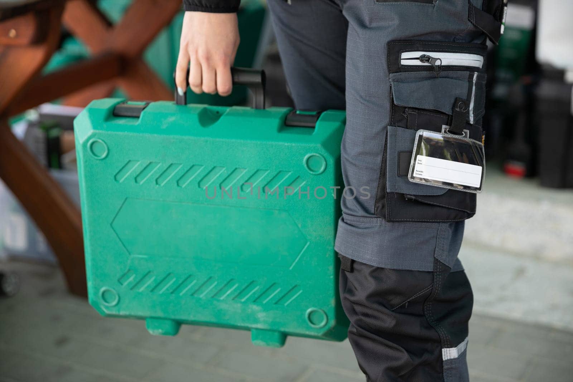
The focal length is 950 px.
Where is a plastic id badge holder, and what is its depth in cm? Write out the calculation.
Location: (447, 161)
Edges: (413, 151), (485, 170)
Size in the image = √((485 - 413)² + (170 - 151)²) = 74 px
Actual size ≈ 9.4 cm
Depth = focal length · actual size / size in the image = 950 · 9.4 / 74 = 120.7 cm
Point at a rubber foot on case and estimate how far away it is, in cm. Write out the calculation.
Location: (268, 338)
Edges: (251, 335), (286, 340)
Size in the image = √((286 - 251)² + (340 - 335)²) = 35 px
Actual size ≈ 5.2 cm
Depth = focal length · actual size / size in the image = 950 · 5.2 / 35 = 141.1 cm
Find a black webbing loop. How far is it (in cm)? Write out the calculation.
Location: (459, 117)
Edges: (455, 134), (462, 100)
Size in the image = √((462 - 455)² + (134 - 100)²) = 35 px
Actual size ≈ 4.5 cm
Depth = focal length · actual size / size in the image = 950 · 4.5 / 35 = 122.1 cm
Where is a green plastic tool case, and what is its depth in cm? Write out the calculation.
Location: (212, 214)
Edges: (79, 160), (338, 267)
Size in the image = √((338 - 79)² + (267 - 160)²) = 280 px
Actual size ≈ 40.1 cm
Depth = focal length · actual size / size in the image = 950 · 40.1 / 280 = 136.1 cm
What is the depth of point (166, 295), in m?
1.412
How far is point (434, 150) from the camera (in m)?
1.194
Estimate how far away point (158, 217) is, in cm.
137.7
